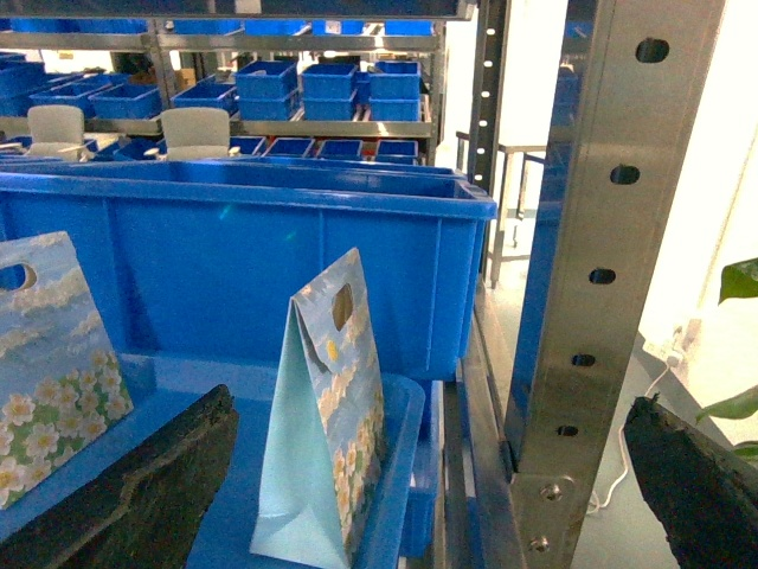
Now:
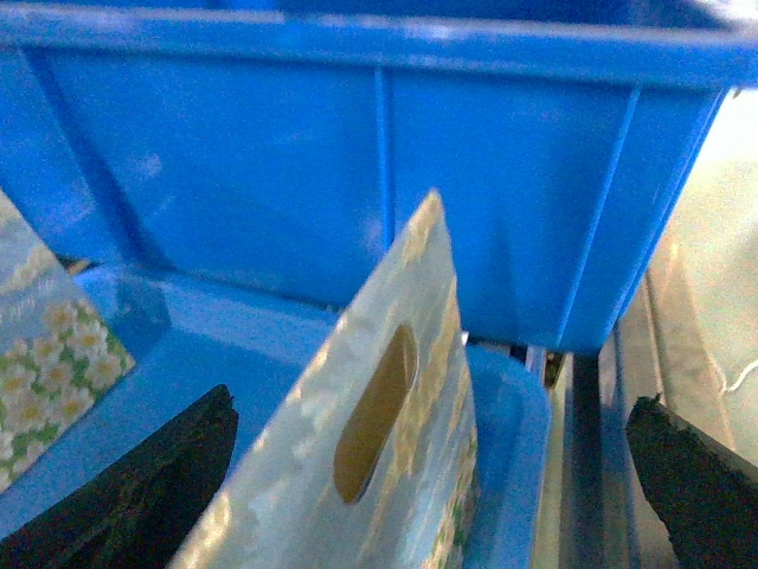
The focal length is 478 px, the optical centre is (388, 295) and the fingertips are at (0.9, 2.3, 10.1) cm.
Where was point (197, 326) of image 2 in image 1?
[180, 383]
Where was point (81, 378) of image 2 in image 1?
[101, 408]
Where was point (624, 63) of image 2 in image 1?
[432, 208]
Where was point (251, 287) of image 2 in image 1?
[227, 353]
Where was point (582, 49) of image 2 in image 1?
[413, 202]
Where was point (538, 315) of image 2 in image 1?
[414, 353]
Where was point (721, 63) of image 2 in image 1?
[473, 209]
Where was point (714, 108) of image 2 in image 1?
[476, 226]
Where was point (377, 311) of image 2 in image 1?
[336, 274]
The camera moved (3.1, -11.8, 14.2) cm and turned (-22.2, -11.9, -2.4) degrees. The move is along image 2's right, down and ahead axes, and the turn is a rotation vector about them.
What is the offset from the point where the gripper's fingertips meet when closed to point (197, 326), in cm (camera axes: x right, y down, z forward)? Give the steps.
Same point in image 1: (180, 383)
Lens distortion: small
With the camera's turn undone = (180, 383) rotated by (22.2, 11.9, 2.4) degrees = (290, 189)
Parallax in y = 189 - 326 = -137 px
Pixels from centre = 189 - 295 = -106 px
Depth = (focal length × move down - pixels from centre × move ahead) / parallax = (478 × (-11.8) - (-106) × 14.2) / (-137) = (-5640.4 - (-1505.2)) / (-137) = -4135.2 / (-137) = 30.2 cm
Right of the camera = (x - centre x) × depth / focal length = (197 - 388) × 30.2 / 478 = -12.1 cm
Down from the camera = (y - centre y) × depth / focal length = (326 - 295) × 30.2 / 478 = 2.0 cm
From the fingertips = (right, down, depth) - fingertips = (-12.1, 2.0, 30.2) - (0.9, 2.3, 10.1) = (-13.0, -0.3, 20.1) cm
Is that point where the fingertips would close? no
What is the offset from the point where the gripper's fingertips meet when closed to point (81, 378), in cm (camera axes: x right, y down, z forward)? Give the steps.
Same point in image 1: (101, 408)
Lens distortion: small
With the camera's turn undone = (101, 408) rotated by (22.2, 11.9, 2.4) degrees = (225, 209)
Parallax in y = 209 - 378 = -169 px
Pixels from centre = 209 - 295 = -86 px
Depth = (focal length × move down - pixels from centre × move ahead) / parallax = (478 × (-11.8) - (-86) × 14.2) / (-169) = (-5640.4 - (-1221.2)) / (-169) = -4419.2 / (-169) = 26.1 cm
Right of the camera ≈ -16.9 cm
Down from the camera ≈ 4.6 cm
From the fingertips = (right, down, depth) - fingertips = (-16.9, 4.6, 26.1) - (0.9, 2.3, 10.1) = (-17.8, 2.3, 16.0) cm
Is that point where the fingertips would close? no
